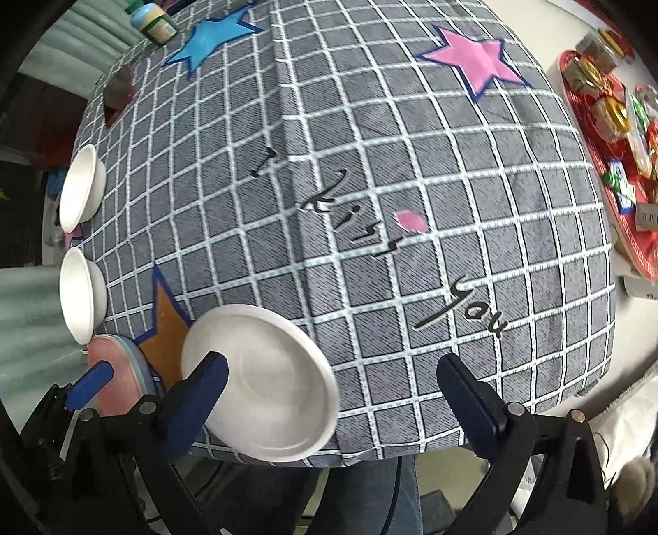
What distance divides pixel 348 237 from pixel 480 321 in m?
0.16

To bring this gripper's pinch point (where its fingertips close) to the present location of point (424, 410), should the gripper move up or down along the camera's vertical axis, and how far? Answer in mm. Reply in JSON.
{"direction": "down", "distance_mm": 107}

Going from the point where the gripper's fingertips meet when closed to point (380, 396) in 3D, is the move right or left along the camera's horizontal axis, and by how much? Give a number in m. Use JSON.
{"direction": "right", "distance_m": 0.052}

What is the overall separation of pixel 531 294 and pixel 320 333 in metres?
0.23

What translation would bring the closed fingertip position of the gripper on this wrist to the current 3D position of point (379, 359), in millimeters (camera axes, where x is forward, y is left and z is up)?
(118, -49, -46)

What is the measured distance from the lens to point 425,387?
0.24m

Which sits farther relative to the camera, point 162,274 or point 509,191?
point 162,274

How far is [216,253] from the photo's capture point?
0.27 m

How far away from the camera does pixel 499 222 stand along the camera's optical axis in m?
0.21

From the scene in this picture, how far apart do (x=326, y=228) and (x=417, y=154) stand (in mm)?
121

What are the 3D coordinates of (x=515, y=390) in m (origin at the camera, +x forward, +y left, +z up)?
(0.221, -0.219, -0.132)

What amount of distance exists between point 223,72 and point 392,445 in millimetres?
540

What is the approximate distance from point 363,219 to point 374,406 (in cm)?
19.5

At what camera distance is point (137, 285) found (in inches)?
11.77

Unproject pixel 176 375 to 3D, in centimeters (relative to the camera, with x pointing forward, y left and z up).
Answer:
(29.3, 21.7, -13.7)

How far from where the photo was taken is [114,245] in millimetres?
307

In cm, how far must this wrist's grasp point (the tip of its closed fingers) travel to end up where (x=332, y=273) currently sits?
12.6

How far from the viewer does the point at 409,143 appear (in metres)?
0.23

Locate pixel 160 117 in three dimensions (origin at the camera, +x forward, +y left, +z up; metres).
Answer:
(0.274, 0.269, 0.256)

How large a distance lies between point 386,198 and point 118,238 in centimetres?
40.6

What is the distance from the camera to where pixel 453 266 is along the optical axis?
22.9 cm

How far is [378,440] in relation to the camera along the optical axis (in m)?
0.25

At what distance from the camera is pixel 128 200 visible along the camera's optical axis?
297 millimetres
